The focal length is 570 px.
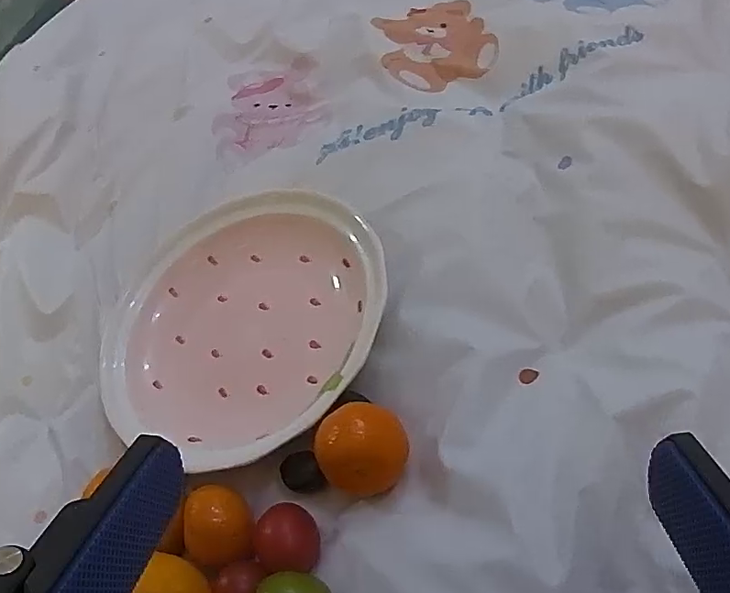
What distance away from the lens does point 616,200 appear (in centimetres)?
29.0

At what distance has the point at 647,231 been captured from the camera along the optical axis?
0.274m

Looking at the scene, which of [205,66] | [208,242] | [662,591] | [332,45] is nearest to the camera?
[662,591]

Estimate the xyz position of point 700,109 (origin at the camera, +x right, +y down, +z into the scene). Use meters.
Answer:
(0.206, -0.116, 0.291)

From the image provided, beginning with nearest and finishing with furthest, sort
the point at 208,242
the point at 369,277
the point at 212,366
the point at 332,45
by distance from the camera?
1. the point at 369,277
2. the point at 212,366
3. the point at 208,242
4. the point at 332,45

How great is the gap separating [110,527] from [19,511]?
0.306m

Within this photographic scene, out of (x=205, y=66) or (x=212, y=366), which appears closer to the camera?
(x=212, y=366)

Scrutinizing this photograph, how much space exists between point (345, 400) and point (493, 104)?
9.58 inches

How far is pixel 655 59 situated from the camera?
0.334 metres

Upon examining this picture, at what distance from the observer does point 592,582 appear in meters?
0.182

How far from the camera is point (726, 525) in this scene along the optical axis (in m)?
0.071

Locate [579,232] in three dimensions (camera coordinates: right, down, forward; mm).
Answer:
(117, -35, 293)

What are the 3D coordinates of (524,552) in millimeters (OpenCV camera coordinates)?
(60, 100, 197)

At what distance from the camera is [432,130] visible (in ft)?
1.254

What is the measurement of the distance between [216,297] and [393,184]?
14.2 cm

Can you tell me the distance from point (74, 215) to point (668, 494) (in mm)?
528

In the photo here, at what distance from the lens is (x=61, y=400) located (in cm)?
35.5

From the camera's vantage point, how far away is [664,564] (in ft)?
0.590

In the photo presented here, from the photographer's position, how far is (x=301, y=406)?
300 mm

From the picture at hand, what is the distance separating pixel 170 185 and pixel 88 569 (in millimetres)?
418

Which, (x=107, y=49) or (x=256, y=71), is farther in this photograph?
(x=107, y=49)

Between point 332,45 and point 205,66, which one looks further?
point 205,66

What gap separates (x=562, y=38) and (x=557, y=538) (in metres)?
0.358
